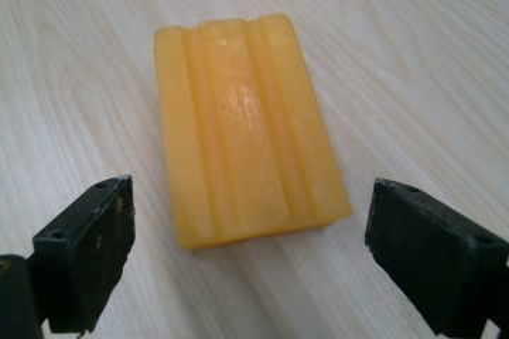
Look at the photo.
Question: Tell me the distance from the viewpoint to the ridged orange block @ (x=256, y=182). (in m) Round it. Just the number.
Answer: 0.13

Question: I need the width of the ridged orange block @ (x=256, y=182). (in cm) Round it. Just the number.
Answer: 7

